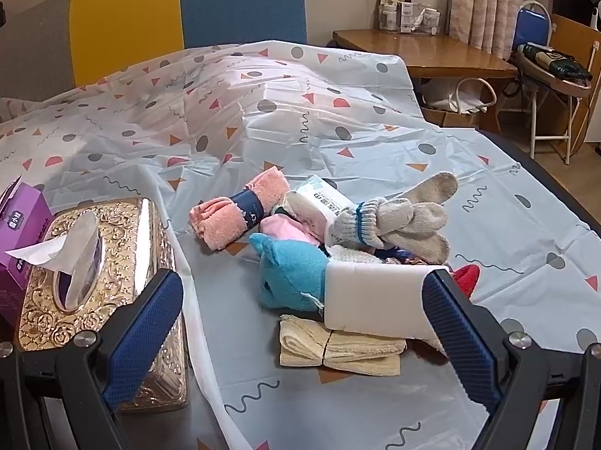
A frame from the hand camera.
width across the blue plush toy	0.056 m
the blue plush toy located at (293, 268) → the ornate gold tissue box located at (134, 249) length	0.128 m
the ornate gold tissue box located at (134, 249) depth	0.220 m
